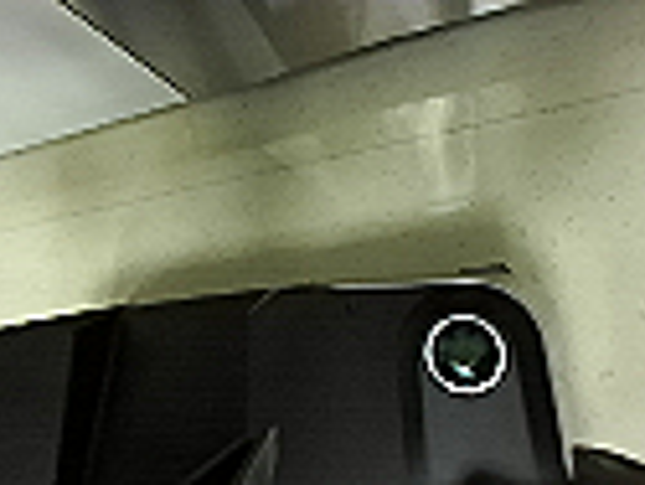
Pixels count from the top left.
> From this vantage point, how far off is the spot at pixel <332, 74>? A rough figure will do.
72 centimetres
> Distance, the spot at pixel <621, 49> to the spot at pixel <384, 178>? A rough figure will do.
35 centimetres
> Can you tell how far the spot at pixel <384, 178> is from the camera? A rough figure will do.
67 centimetres
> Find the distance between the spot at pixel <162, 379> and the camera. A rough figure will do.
46 centimetres
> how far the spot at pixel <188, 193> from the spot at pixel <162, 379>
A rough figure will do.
39 centimetres
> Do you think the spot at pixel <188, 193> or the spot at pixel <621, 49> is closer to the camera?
The spot at pixel <621, 49>
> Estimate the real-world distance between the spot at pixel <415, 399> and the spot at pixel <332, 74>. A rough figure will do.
54 centimetres
